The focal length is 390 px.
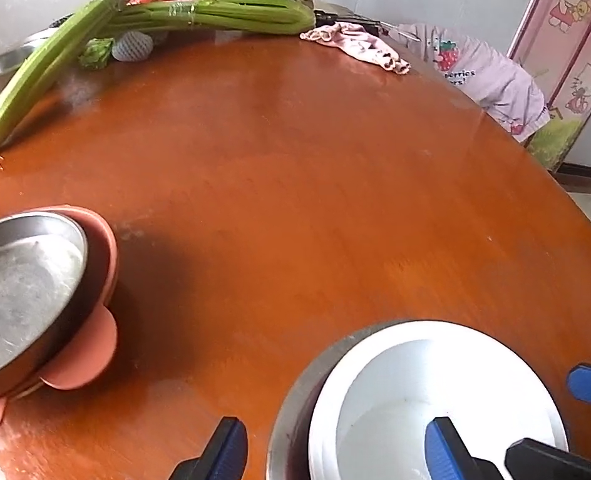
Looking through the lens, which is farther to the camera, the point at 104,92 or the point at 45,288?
the point at 104,92

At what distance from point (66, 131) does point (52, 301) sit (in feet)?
0.858

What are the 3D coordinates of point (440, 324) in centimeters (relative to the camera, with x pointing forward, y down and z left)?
(14.8, 3.4, -6.0)

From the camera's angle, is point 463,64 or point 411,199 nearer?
point 411,199

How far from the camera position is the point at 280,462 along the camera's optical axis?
0.387ft

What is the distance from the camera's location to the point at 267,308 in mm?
218

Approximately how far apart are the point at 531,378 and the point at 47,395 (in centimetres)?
24.0

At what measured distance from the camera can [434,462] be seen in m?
0.092

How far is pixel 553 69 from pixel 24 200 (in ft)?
6.768

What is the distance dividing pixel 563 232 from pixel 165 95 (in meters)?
0.457

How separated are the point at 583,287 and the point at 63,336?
0.383 m

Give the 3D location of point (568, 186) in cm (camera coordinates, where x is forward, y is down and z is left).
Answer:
(208.6, -45.8, -177.4)

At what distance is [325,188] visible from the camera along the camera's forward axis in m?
0.307

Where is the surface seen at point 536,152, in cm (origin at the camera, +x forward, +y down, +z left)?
(192.8, -59.7, -138.1)

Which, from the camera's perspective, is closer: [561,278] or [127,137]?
[561,278]

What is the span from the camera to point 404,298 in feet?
0.771

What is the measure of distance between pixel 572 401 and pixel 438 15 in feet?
4.709

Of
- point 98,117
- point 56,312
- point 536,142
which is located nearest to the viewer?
point 56,312

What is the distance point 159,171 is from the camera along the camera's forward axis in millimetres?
304

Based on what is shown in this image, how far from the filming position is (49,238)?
21.0 cm

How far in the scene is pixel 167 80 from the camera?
44.8 centimetres

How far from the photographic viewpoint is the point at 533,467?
0.300 ft

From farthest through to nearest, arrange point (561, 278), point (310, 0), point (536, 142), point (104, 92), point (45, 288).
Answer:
point (536, 142) → point (310, 0) → point (104, 92) → point (561, 278) → point (45, 288)
